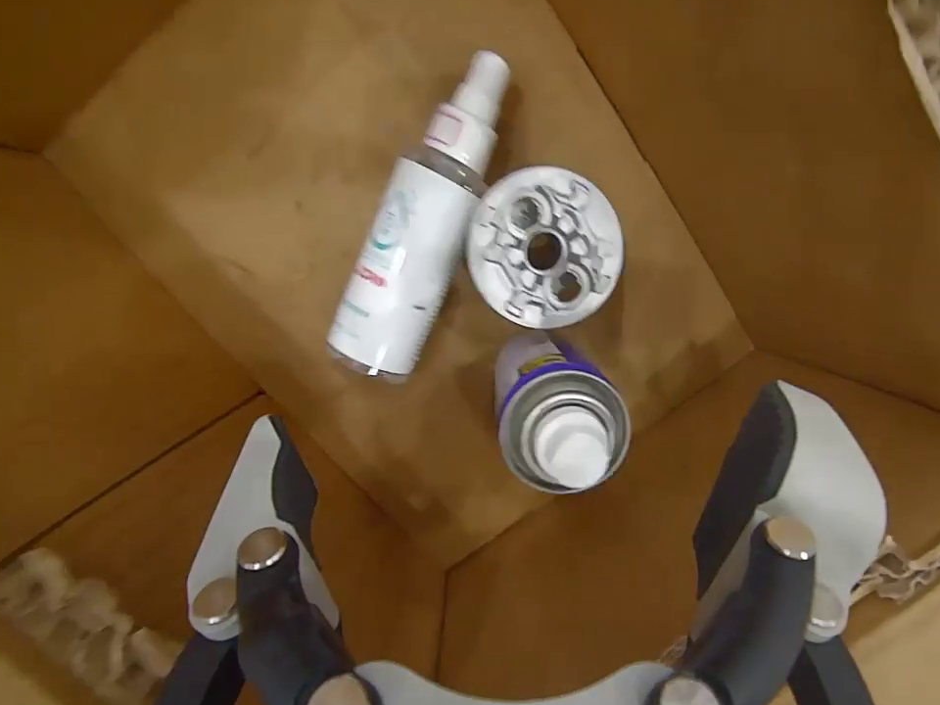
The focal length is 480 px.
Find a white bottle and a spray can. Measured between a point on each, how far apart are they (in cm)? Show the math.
White bottle: pixel (404, 270), depth ≈ 21.7 cm
Spray can: pixel (565, 428), depth ≈ 17.0 cm
Gap in the image plane ≈ 9.6 cm
Depth gap = 21.7 − 17.0 = 4.7 cm
Straight-line distance = √(gap in the image plane² + depth gap²) = √(9.6² + 4.7²) = 10.7 cm
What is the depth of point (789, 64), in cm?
12.0
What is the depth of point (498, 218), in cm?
18.9
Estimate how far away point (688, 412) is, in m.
0.257
